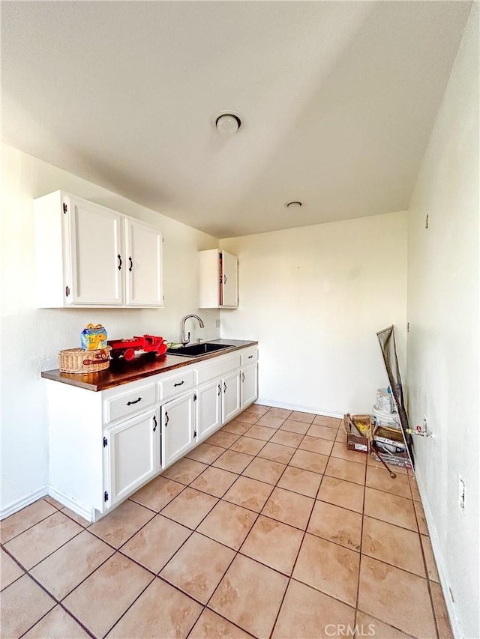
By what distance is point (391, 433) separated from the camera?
2439 millimetres

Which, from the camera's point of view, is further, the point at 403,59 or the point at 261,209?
the point at 261,209

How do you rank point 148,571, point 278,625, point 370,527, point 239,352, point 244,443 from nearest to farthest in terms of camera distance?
point 278,625
point 148,571
point 370,527
point 244,443
point 239,352

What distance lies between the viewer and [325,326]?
3184mm

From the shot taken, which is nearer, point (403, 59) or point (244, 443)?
point (403, 59)

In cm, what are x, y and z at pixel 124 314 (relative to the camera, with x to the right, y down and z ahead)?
(-107, -5, 244)

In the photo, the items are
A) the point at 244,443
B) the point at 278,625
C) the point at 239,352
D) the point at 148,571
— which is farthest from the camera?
the point at 239,352

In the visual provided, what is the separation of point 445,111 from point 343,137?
0.51 metres

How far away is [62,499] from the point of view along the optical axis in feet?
5.94

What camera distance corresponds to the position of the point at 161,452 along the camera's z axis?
6.57 ft

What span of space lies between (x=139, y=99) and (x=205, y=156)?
55cm

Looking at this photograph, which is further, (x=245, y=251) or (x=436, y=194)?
(x=245, y=251)

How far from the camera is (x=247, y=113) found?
1.41 metres

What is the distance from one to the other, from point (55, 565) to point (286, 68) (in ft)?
8.64

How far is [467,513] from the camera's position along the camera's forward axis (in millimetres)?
948

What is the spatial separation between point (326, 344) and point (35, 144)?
312 cm

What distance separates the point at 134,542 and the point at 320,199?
9.67 feet

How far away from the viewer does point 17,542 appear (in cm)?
149

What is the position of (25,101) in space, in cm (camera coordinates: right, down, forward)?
(-108, -110, 133)

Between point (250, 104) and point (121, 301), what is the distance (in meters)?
1.57

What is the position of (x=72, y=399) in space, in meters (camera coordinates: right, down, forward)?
(-1.08, 0.52, 1.70)

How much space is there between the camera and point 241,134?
5.18 feet

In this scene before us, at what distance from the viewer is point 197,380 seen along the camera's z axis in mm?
2379
